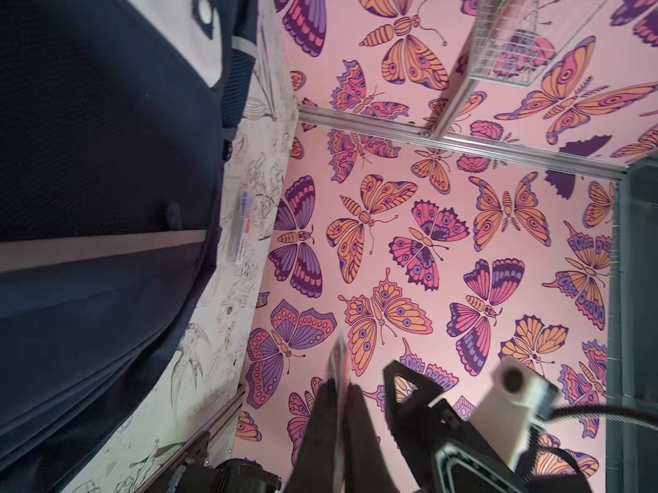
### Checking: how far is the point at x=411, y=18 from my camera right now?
It's 19.2 inches away.

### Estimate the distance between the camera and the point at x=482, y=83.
22.7 inches.

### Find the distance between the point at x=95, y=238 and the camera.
It's 5.2 inches away.

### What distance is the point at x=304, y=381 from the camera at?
Maybe 28.6 inches.

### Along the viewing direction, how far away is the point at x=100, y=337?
Around 5.5 inches.

